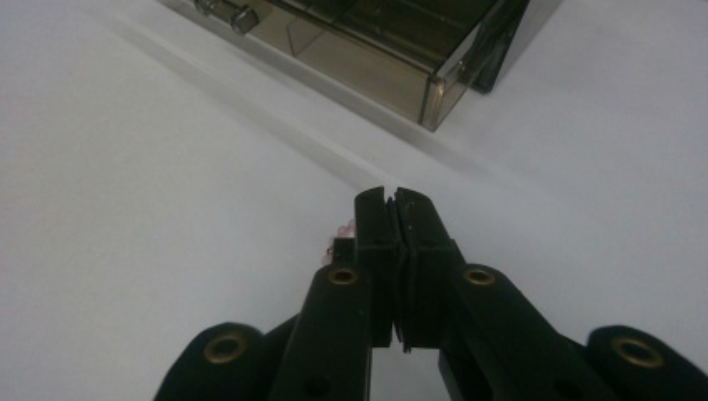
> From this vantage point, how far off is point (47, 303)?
Roughly 0.15 metres
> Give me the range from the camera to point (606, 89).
Roughly 0.21 metres
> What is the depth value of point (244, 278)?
Roughly 0.16 metres
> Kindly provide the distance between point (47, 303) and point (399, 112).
Roughly 0.17 metres
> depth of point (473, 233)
Roughly 0.17 metres
